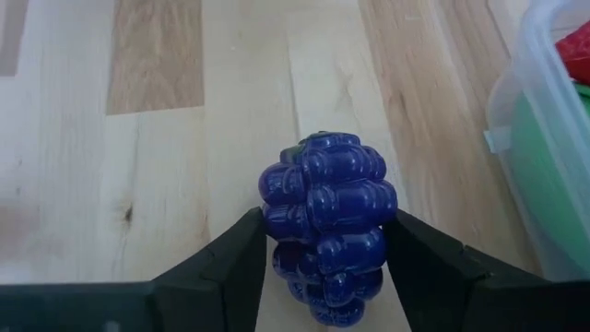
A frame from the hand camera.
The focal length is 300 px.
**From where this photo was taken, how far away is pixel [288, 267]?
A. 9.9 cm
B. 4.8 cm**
A.

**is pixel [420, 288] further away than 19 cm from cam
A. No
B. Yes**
A.

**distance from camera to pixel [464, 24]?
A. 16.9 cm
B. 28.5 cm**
A.

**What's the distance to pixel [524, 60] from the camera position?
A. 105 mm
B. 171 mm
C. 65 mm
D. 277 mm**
A.

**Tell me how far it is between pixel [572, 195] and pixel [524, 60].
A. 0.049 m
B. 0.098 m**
A.

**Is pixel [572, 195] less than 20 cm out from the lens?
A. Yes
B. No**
A.

